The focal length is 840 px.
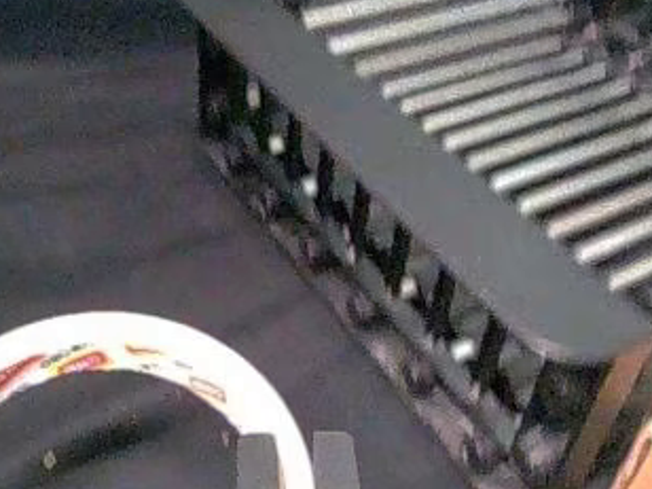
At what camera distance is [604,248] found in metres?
0.333

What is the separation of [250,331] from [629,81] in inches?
9.73

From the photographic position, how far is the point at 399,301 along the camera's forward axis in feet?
0.947

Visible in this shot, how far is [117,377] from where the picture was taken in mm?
280

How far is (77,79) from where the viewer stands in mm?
421

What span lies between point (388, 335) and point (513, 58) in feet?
0.663

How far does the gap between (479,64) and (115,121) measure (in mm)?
185

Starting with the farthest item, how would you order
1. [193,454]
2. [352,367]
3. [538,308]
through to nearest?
1. [352,367]
2. [193,454]
3. [538,308]

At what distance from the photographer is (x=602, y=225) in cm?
35.3

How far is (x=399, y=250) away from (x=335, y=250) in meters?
0.040

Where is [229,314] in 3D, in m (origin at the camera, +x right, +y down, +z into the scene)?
(-0.036, 0.026, 0.307)

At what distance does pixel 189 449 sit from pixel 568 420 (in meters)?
0.114

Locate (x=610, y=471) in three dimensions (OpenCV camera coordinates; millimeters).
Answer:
(87, 69, 266)

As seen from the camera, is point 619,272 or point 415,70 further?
point 415,70

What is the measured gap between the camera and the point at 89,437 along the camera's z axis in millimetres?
262

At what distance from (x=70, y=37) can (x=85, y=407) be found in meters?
0.258

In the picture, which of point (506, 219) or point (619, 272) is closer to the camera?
point (506, 219)

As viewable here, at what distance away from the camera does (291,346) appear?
11.72 inches

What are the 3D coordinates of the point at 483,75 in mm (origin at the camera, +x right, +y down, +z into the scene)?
(79, -86, 426)

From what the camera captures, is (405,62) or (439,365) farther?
(405,62)

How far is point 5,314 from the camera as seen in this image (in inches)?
11.69

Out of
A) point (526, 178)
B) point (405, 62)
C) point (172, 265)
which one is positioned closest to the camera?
point (172, 265)

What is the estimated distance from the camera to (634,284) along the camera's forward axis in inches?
12.75
